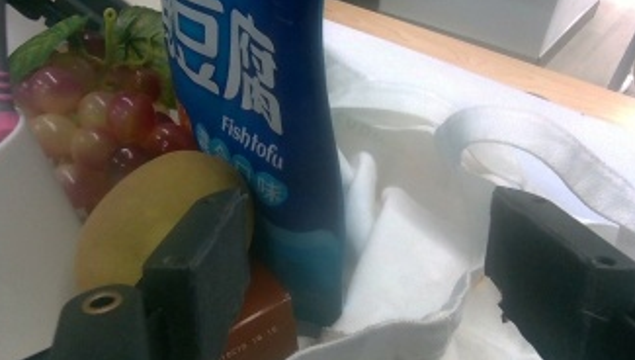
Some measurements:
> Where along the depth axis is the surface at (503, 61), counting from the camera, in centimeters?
49.2 centimeters
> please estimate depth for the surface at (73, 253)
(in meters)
0.158 meters
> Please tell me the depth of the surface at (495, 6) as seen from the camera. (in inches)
63.5 inches
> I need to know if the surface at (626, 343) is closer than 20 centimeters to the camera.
yes
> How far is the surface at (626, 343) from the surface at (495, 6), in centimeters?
180.5 centimeters
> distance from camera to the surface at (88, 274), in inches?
4.4 inches
